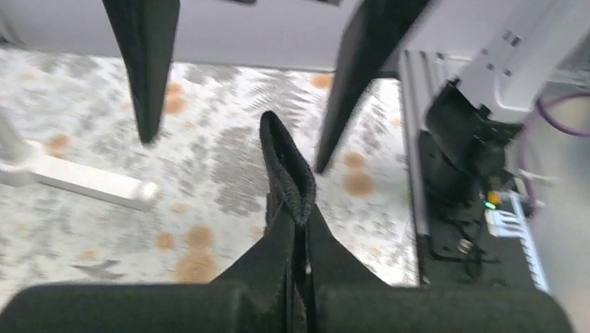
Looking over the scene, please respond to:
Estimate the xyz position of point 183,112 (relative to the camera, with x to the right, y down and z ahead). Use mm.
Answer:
(-166, -82, 607)

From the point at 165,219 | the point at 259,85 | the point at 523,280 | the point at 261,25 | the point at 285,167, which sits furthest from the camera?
the point at 261,25

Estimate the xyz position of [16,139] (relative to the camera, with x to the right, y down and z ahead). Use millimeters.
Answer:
(-333, -33, 489)

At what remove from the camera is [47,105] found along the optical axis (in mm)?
613

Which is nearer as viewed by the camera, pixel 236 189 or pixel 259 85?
pixel 236 189

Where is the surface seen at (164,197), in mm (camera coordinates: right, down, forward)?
(-159, 38, 501)

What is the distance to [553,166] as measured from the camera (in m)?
0.536

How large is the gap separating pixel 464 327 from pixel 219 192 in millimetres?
487

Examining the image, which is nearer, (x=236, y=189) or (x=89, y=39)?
(x=236, y=189)

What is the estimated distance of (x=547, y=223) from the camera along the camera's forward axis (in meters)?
0.475

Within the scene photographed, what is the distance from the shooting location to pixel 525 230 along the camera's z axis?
46.7 cm

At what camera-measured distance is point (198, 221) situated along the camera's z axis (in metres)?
0.477

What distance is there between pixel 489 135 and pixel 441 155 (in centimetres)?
8.2

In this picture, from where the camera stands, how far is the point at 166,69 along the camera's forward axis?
0.614 ft

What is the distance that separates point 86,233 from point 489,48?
467 mm

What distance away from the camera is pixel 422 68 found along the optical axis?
684mm

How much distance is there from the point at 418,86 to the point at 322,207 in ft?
0.958

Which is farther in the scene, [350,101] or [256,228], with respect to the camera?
[256,228]

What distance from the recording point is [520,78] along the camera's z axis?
0.343 m

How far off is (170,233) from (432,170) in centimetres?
31.9

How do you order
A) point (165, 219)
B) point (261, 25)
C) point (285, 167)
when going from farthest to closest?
point (261, 25) > point (165, 219) > point (285, 167)

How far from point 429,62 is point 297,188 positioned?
62.9cm

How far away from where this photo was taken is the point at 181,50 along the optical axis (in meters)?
0.749
